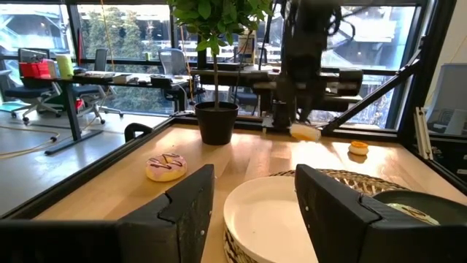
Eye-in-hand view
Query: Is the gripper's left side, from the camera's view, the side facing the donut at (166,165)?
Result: Yes
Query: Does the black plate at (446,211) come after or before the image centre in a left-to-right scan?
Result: After
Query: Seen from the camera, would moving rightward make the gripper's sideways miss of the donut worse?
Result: Yes
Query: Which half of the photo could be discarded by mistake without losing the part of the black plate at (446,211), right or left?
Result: Left
